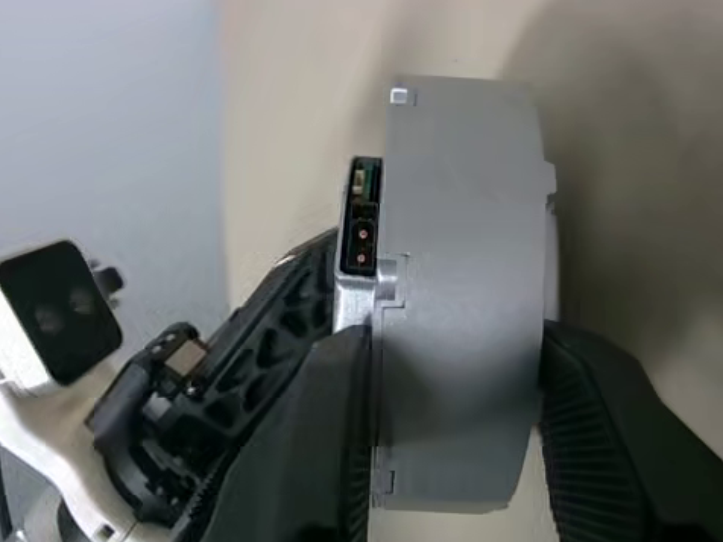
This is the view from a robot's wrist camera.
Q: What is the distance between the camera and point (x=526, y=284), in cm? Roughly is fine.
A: 9 cm
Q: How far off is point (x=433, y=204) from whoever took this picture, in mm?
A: 92 mm
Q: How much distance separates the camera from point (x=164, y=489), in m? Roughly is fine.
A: 0.17 m
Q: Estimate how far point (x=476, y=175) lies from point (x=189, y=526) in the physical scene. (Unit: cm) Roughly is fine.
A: 13 cm
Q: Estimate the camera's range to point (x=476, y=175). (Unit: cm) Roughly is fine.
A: 9 cm
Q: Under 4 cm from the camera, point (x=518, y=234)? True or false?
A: false
